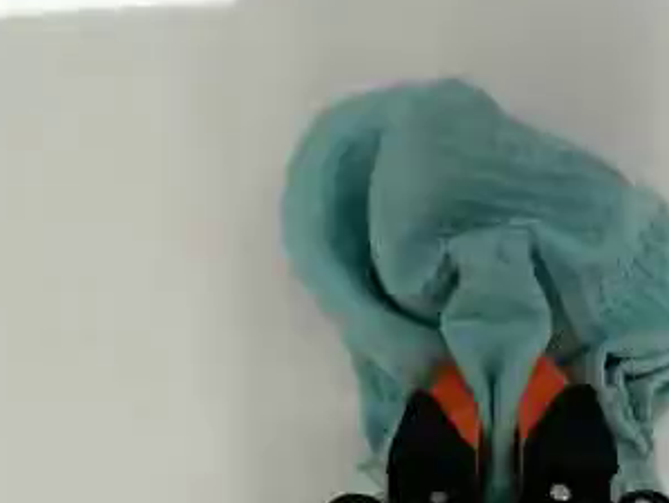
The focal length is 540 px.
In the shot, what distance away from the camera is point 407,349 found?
0.564ft

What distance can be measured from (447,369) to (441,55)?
117mm

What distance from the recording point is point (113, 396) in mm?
250

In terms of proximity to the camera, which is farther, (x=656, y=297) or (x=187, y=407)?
(x=187, y=407)

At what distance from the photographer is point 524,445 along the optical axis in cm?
13.0

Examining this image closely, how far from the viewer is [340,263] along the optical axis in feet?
0.600

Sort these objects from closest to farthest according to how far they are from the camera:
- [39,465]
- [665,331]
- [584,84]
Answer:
1. [665,331]
2. [584,84]
3. [39,465]

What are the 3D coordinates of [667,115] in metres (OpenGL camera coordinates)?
(0.123, 0.053, -0.179)

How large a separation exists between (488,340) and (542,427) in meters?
0.031

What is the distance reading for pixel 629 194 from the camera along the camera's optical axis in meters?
0.168

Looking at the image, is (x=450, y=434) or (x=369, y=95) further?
(x=369, y=95)

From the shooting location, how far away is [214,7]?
225 millimetres

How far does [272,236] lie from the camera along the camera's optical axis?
226 mm

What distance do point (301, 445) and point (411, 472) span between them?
113 mm

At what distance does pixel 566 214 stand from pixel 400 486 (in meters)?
0.102

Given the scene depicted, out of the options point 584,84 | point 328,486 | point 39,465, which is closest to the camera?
point 584,84

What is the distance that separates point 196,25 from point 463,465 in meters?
0.187

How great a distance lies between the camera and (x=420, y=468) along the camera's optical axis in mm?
124

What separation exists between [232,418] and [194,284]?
0.057 metres

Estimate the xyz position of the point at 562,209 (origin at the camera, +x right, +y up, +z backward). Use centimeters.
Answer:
(7.5, 1.5, -16.9)

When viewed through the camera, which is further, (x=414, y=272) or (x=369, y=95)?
(x=369, y=95)

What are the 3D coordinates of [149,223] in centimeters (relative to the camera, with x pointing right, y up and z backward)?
(-6.8, 1.0, -23.9)

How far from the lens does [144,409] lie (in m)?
0.247
